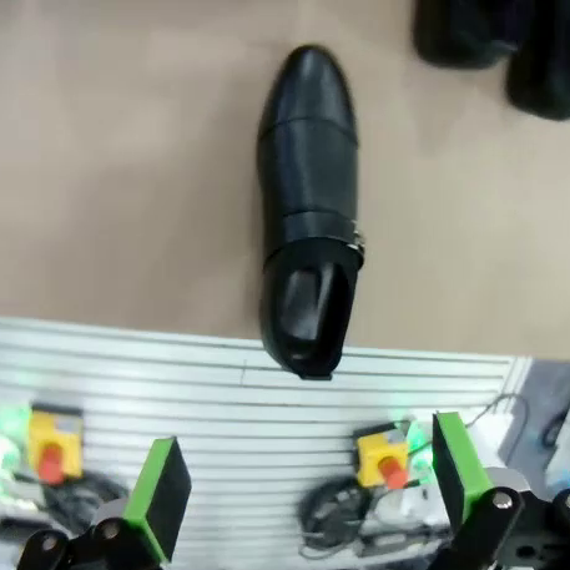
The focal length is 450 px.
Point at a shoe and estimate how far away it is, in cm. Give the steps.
Location: (307, 144)
Edges: (263, 212), (355, 211)
Size in the image = sqrt((355 - 263)**2 + (212 - 211)**2) = 92 px
Physical size ~ 7.2 cm
Distance = focal length * physical size / size in the image = 450 * 7.2 / 92 = 35.2 cm
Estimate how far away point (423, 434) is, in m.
0.748
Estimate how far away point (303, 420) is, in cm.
67.2
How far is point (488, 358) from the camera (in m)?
0.733
